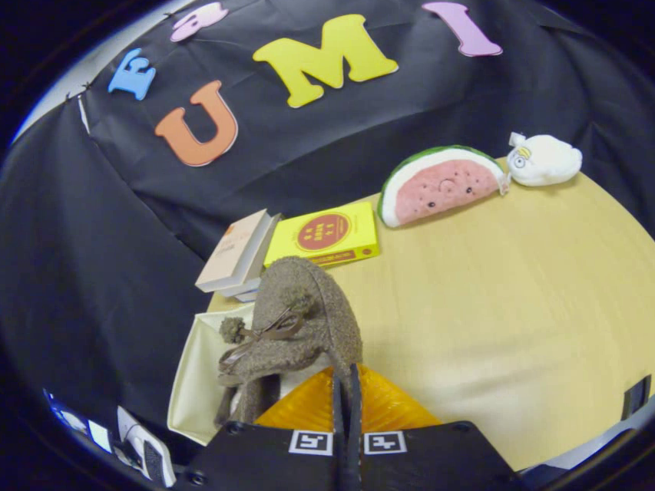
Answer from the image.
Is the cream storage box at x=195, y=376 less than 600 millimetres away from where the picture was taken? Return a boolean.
True
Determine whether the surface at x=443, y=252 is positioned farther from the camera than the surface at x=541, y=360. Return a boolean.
True
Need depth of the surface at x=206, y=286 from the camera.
592 millimetres.
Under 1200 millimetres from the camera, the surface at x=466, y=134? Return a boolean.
True
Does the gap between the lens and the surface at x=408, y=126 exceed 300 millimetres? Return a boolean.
True
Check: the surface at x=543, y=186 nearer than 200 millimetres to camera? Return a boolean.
False
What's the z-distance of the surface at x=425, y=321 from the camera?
346 millimetres.
